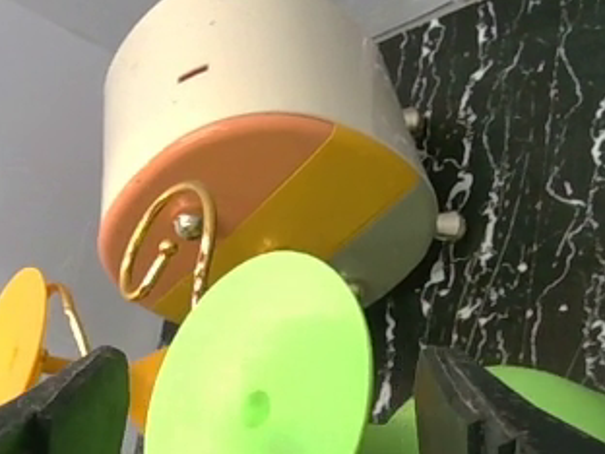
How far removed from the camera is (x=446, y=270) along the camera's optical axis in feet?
1.978

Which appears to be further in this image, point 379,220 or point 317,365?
point 379,220

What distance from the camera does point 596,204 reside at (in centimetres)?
52.1

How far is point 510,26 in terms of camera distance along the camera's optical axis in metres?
0.643

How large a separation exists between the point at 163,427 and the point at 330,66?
1.234 feet

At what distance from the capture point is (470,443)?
0.093m

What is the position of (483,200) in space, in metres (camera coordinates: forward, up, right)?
(0.601, 0.020, 0.143)

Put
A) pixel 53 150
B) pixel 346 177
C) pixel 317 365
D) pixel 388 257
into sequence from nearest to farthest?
1. pixel 317 365
2. pixel 346 177
3. pixel 388 257
4. pixel 53 150

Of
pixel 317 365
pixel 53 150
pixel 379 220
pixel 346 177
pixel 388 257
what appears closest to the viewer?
pixel 317 365

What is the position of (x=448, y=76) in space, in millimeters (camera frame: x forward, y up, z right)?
(680, 132, 129)

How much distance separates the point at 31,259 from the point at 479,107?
520 mm

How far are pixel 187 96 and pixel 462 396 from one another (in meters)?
0.412

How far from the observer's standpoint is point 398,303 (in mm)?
632

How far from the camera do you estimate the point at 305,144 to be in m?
0.480

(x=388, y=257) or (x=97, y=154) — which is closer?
(x=388, y=257)

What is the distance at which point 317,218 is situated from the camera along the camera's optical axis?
0.528 m

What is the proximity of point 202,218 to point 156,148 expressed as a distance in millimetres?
55

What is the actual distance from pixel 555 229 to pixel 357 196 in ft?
0.476

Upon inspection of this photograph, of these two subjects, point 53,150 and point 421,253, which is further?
point 53,150

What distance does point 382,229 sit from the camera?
550 millimetres

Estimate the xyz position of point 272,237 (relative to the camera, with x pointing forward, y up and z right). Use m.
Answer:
(0.536, -0.008, -0.021)

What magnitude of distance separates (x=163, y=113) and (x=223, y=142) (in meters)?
0.054

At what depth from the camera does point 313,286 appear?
0.560 ft
